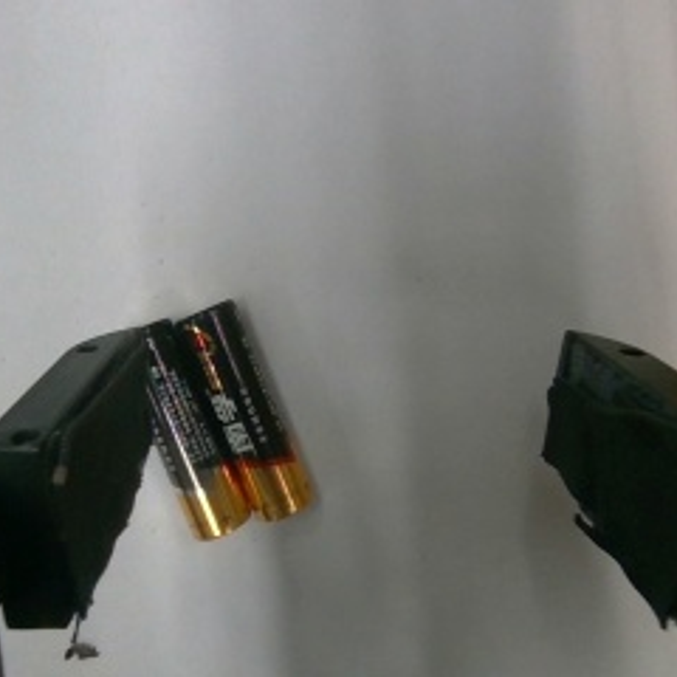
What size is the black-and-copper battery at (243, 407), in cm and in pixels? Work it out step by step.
Physical size ≈ 4.9 cm
Edge pixels: (202, 311), (289, 516)
Size in the image = √((289 - 202)² + (516 - 311)²) = 223 px
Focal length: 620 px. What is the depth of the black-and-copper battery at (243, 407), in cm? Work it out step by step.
Depth = focal length × physical size / size in the image = 620 × 4.9 / 223 = 13.6 cm
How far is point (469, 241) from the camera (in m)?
0.151
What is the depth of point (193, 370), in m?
0.133
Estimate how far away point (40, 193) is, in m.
0.139
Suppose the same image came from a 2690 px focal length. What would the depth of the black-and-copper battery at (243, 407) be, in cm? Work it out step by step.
Depth = focal length × physical size / size in the image = 2690 × 4.9 / 223 = 59.1 cm
